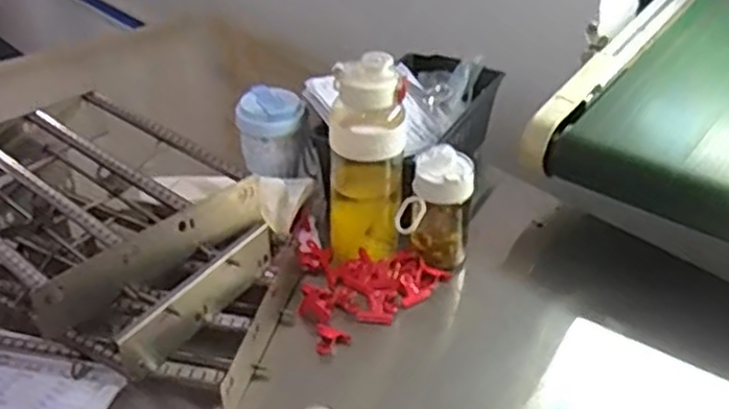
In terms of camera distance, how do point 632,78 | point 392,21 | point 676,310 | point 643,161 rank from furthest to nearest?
point 392,21
point 676,310
point 632,78
point 643,161

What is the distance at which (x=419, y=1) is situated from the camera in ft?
7.981

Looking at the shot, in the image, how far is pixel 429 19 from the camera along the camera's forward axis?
245.7cm

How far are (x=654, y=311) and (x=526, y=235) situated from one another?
25.5 centimetres

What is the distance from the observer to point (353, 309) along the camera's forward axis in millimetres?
875

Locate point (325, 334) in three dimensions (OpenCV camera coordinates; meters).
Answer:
(-0.042, 0.139, 0.813)

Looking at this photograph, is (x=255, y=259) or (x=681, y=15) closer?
(x=255, y=259)

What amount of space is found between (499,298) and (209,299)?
1.444 feet

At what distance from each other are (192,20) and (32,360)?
1.282 meters

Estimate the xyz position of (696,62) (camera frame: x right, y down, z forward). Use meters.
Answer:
(0.437, -0.188, 1.005)

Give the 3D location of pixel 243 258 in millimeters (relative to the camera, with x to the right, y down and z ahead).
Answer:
(-122, 54, 772)

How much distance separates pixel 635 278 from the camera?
1.135 m

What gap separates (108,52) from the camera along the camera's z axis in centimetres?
174.4

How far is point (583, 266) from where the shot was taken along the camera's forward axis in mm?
1165

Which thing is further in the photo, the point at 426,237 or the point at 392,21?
the point at 392,21

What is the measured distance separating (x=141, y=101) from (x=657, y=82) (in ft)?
4.228

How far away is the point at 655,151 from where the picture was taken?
88.9 cm

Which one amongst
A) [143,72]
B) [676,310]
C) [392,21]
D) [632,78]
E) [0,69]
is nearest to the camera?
[632,78]

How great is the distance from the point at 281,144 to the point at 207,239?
27.7 cm

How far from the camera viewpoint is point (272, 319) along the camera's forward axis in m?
0.824

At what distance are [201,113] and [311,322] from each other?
125.2cm

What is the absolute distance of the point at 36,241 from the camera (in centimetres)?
77.8
